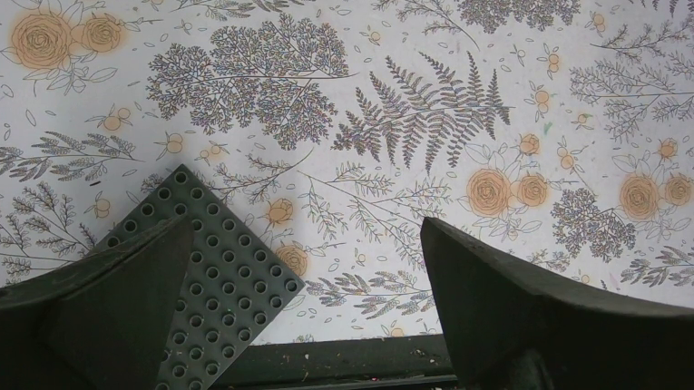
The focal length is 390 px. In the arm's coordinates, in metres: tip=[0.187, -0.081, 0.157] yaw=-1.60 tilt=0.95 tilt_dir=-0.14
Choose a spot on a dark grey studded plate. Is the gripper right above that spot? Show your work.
Dark grey studded plate: at (240, 286)
Spot straight below the gripper: (278, 214)
Error right in the picture ~ -0.028 m
Error up in the picture ~ -0.051 m
Picture right, in the arm's axes = (cos(yaw), sin(yaw)) = (cos(-1.60), sin(-1.60)) = (-0.029, -1.000)
Picture up, in the arm's axes = (-sin(yaw), cos(yaw)) = (1.000, -0.029)
Move = error right * picture right + error up * picture up = -0.028 * (-0.029, -1.000) + (-0.051) * (1.000, -0.029) = (-0.050, 0.029) m
Goal = tip + move = (0.187, -0.081) + (-0.050, 0.029) = (0.137, -0.052) m
Length of the move = sqrt((-0.050)**2 + 0.029**2) = 0.058 m
Lined up (within 0.02 m)? 0.058 >= 0.02, so no
